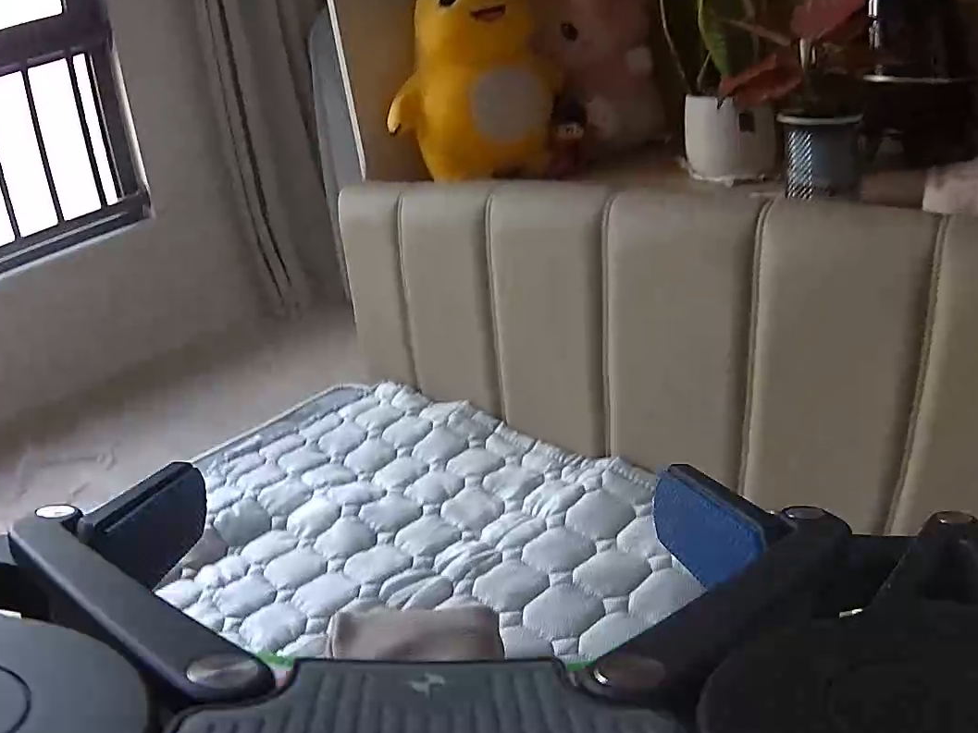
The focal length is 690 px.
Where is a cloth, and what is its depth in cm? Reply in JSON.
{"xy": [463, 633], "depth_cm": 55.4}
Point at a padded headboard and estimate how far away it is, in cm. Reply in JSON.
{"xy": [884, 366], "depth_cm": 54.9}
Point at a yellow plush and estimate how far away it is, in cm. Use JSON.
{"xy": [477, 95], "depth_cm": 110.0}
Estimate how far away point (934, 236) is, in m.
0.50
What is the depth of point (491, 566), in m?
0.72
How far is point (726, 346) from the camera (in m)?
0.69
